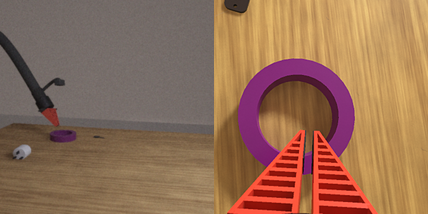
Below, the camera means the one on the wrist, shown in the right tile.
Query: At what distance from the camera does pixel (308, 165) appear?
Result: Approx. 18.5 centimetres
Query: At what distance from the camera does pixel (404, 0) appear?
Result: Approx. 25.9 centimetres
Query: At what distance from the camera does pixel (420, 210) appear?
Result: Approx. 22.6 centimetres
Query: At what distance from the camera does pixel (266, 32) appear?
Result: Approx. 21.8 centimetres
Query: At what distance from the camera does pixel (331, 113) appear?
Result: Approx. 22.1 centimetres
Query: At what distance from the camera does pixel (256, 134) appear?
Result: Approx. 17.9 centimetres
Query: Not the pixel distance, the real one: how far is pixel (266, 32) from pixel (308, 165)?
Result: Approx. 14.4 centimetres
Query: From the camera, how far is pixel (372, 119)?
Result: Approx. 22.9 centimetres
